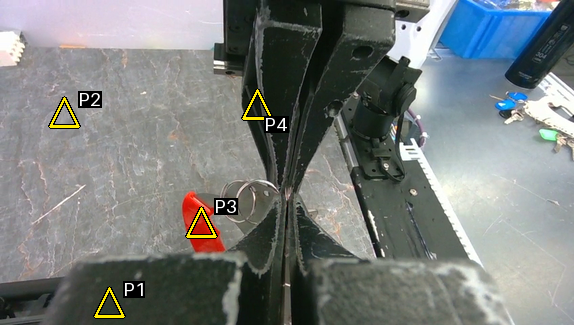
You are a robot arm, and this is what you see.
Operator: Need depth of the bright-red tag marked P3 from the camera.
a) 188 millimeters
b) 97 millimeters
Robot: a
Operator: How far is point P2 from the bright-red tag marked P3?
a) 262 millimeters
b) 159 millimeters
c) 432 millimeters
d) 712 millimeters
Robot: c
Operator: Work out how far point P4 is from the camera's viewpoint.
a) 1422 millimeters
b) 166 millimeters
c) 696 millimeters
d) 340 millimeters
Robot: b
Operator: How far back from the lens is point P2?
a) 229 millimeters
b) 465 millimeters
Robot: b
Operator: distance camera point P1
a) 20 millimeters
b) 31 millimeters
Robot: b
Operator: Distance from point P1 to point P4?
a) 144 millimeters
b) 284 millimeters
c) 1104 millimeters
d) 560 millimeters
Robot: a
